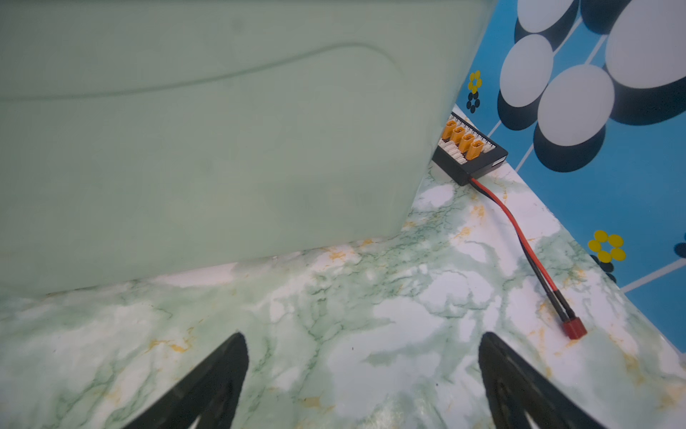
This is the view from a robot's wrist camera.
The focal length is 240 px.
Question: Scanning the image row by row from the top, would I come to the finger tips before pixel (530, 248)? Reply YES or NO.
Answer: NO.

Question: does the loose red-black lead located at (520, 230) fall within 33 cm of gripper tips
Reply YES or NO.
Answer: YES.

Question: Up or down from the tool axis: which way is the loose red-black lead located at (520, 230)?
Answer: Down.

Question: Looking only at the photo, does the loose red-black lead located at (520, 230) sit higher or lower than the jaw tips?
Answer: Higher.

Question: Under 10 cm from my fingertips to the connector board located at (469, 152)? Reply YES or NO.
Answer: NO.

